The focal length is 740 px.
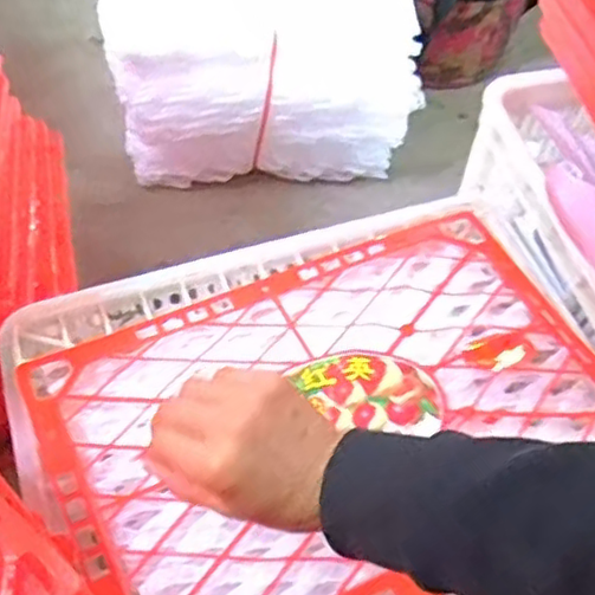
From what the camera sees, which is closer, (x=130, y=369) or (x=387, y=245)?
(x=130, y=369)

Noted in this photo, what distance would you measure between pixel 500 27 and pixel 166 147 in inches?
21.03

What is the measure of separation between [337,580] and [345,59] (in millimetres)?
664

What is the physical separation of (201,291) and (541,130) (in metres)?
0.384

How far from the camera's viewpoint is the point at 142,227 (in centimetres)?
103.7

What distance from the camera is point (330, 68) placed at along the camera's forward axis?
0.930 metres

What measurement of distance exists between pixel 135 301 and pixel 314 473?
312 millimetres

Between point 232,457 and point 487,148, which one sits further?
point 487,148

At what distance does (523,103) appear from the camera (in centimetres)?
76.8

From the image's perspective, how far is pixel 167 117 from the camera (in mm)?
971

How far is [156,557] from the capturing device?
0.476 metres

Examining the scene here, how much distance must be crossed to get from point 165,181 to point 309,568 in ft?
2.331

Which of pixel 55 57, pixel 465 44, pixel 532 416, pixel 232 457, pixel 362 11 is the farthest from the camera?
pixel 55 57

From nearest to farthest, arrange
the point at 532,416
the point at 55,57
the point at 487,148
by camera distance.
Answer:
the point at 532,416
the point at 487,148
the point at 55,57

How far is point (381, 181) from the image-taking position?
109.4 cm

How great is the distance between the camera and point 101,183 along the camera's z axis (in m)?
1.070

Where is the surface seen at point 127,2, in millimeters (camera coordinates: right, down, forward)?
(-206, -353, 924)

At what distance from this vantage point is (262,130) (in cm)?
99.5

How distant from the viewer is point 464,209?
701 millimetres

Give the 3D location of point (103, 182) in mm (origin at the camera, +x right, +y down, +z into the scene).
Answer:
(-277, -162, 1071)

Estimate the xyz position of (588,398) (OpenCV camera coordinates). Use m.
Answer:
(0.222, 0.078, 0.574)

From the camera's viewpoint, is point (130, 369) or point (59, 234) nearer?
point (130, 369)

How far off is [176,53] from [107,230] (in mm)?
259
